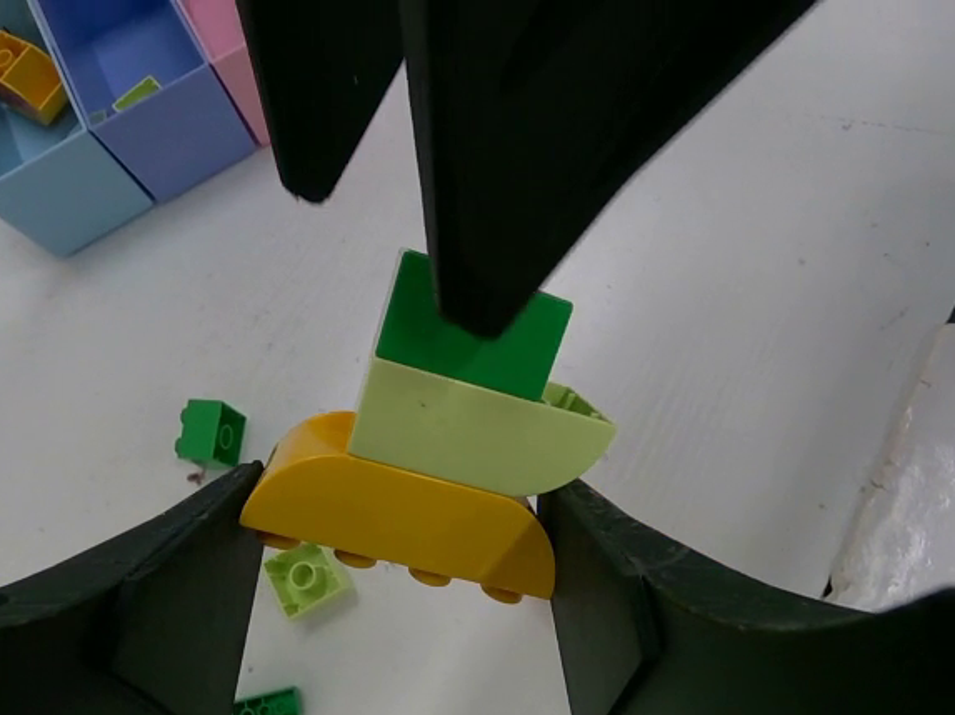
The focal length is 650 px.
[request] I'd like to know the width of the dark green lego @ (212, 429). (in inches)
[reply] About 1.3 inches, judging by the image.
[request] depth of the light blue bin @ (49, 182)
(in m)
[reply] It's about 0.360 meters away.
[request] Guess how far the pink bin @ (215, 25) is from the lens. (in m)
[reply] It's 0.448 meters away.
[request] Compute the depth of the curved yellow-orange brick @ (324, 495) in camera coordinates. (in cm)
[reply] It's 12.3 centimeters away.
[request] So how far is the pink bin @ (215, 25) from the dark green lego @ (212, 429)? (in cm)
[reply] roughly 30.1 centimeters
